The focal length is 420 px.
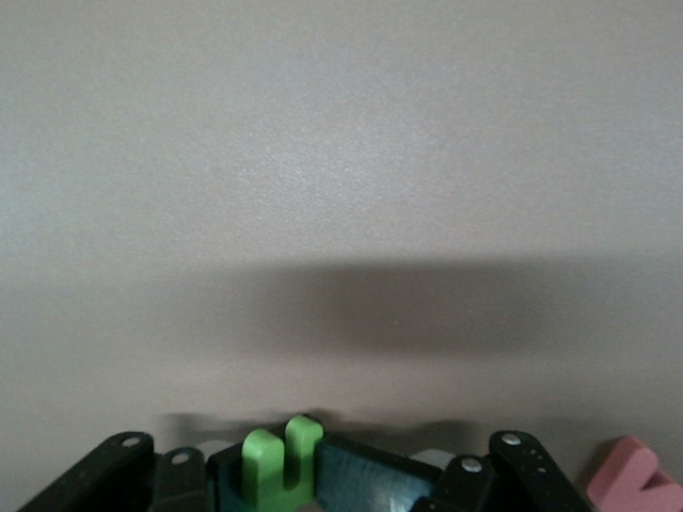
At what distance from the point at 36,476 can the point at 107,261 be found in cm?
8.4

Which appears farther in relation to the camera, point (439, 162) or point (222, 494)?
point (439, 162)

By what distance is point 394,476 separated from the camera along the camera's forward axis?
10.9cm

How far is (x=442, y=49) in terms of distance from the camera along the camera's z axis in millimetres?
128

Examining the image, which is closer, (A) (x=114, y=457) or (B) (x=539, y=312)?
(A) (x=114, y=457)

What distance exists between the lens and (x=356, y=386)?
0.137m

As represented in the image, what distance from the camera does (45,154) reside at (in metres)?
0.141

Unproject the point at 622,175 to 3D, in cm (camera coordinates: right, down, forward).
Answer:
(8.5, -2.6, 12.6)

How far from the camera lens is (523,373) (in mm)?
132

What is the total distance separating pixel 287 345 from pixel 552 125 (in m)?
0.109

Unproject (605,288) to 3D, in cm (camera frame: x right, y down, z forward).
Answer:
(8.2, 0.9, 12.8)

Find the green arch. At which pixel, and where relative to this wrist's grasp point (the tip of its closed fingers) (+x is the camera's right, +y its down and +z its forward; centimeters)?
[281, 460], offset (-0.9, -0.3, -4.2)

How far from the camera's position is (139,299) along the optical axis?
142 millimetres

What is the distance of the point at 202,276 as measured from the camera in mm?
139

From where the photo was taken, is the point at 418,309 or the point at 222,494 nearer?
the point at 222,494

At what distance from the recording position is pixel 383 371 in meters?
0.136

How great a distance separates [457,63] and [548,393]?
0.108 meters

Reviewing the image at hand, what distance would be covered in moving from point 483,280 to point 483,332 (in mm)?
17
